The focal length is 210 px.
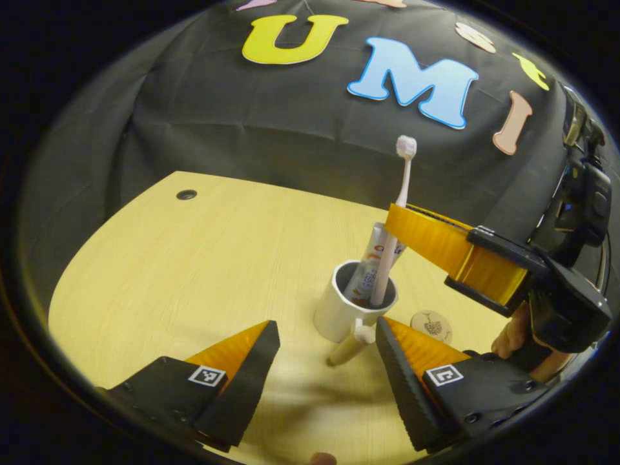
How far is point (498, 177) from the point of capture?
19.18 inches

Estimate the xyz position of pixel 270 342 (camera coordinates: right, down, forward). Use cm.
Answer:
(-3.0, 8.7, 12.4)

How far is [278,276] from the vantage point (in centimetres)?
32.3

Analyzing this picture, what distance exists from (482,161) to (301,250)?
0.687 m

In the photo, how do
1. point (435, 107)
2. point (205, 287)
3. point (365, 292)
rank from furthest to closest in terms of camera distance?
point (435, 107)
point (205, 287)
point (365, 292)

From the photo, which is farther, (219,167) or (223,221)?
(219,167)

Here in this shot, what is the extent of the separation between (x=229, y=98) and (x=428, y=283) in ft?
2.507

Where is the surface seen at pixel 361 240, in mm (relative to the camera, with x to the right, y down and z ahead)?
(119, 21, 469)

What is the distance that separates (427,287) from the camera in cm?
37.2

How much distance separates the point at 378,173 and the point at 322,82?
36.5 centimetres

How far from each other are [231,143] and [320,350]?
62.9cm

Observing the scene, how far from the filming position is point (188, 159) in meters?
0.565

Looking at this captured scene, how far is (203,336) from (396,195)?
26.67 inches

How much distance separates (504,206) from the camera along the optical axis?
51.7 centimetres

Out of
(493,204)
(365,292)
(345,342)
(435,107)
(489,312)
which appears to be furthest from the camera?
(493,204)

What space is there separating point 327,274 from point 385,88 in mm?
590

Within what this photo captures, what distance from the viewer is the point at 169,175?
1.774ft

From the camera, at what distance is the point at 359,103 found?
466 mm

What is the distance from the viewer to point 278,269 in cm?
33.6

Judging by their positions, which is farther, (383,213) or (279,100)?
(383,213)

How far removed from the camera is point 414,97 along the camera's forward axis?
0.428 meters

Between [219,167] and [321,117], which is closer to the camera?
[321,117]

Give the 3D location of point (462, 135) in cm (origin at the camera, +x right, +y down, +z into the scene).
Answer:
(49.7, -37.9, 47.5)
